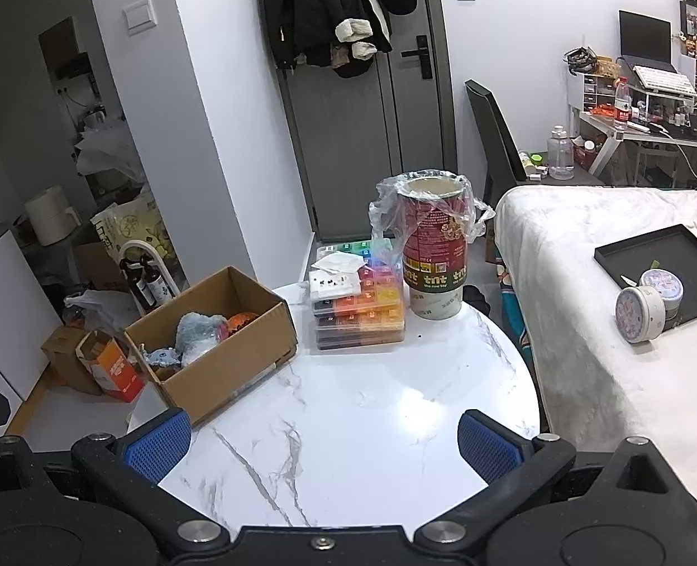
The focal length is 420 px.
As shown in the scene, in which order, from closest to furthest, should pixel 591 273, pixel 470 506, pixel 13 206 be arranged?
pixel 470 506
pixel 591 273
pixel 13 206

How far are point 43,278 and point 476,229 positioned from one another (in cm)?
207.9

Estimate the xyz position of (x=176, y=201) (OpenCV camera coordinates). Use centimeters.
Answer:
(-51.0, -24.9, 115.4)

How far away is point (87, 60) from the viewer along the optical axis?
213.2cm

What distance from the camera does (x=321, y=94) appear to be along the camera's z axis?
71.52 inches

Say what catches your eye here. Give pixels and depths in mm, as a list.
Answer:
- open cardboard box [228, 366]: 506 mm
- bed [617, 333]: 848 mm
- plastic bag [433, 244]: 547 mm
- grey-blue plush [199, 336]: 545 mm
- round white marble table [356, 417]: 495 mm

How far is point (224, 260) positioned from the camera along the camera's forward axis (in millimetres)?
1276

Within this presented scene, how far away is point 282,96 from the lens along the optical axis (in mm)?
1828

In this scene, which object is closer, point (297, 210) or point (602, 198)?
point (602, 198)

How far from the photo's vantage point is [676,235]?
3.483 feet

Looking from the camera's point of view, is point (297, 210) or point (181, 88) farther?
point (297, 210)

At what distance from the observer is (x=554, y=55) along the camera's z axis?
62.10 inches

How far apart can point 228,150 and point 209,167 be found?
0.313ft

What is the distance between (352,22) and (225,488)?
5.135 feet

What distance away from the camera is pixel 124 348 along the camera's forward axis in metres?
1.518

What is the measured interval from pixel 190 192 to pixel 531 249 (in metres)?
1.056

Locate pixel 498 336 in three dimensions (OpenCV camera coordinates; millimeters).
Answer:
(218, 74, 573)

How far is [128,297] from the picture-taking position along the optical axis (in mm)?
1562
